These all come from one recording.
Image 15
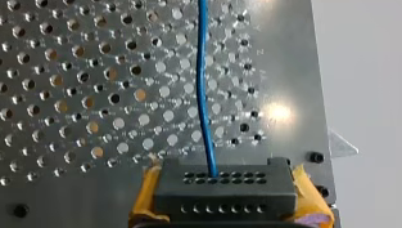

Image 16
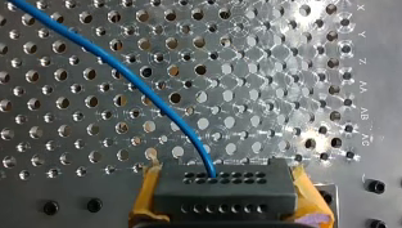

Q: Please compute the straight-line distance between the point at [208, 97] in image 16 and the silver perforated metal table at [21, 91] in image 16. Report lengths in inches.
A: 5.3 in
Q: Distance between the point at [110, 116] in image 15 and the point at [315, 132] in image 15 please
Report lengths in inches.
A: 6.7 in
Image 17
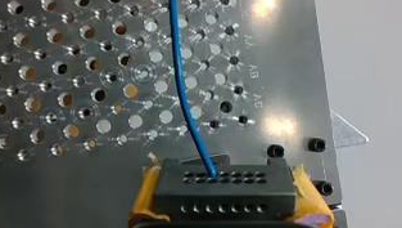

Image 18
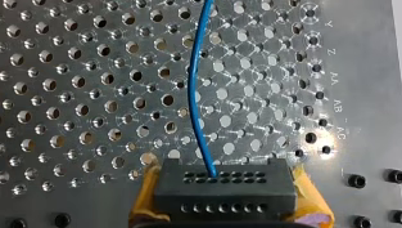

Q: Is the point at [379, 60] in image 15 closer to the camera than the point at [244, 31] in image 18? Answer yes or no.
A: no
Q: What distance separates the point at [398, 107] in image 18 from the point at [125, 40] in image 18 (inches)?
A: 8.1 in
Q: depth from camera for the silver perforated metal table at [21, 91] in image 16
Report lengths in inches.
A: 11.3 in
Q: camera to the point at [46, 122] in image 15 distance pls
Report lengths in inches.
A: 12.0 in
